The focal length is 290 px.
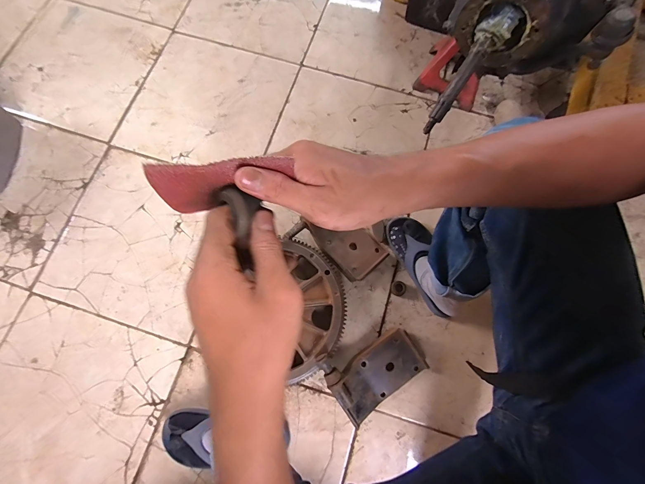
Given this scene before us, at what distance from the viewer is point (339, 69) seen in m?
0.85

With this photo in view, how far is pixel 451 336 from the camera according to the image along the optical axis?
67.1cm

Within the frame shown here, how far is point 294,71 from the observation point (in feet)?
2.79

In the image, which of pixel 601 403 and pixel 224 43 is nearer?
pixel 601 403

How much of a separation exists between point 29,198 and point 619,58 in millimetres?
1426

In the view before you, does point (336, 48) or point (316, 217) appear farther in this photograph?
point (336, 48)

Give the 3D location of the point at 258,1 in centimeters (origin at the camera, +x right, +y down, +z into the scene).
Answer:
(-19.7, -73.5, 90.1)

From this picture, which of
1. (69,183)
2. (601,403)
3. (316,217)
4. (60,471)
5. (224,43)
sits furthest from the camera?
(224,43)

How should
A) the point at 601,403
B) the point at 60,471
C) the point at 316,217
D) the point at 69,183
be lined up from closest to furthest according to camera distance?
the point at 316,217, the point at 601,403, the point at 60,471, the point at 69,183

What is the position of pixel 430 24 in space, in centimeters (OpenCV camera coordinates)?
(32.0, -64.2, 86.9)

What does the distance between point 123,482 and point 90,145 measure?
790 mm

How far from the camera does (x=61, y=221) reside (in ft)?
2.40

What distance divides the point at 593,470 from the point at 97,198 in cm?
101.7

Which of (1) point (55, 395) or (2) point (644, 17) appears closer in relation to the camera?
(1) point (55, 395)

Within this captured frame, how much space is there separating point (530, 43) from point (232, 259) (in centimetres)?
61.7

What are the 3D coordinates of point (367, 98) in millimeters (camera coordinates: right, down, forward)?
(128, -406, 831)

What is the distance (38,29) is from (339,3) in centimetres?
88.0

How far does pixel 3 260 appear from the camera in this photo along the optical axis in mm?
706

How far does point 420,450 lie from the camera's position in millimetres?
606

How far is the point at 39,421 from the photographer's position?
2.056 feet

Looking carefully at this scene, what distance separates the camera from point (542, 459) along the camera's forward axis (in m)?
0.33

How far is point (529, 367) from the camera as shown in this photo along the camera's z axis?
0.37 metres

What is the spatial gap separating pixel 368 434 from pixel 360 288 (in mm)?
305
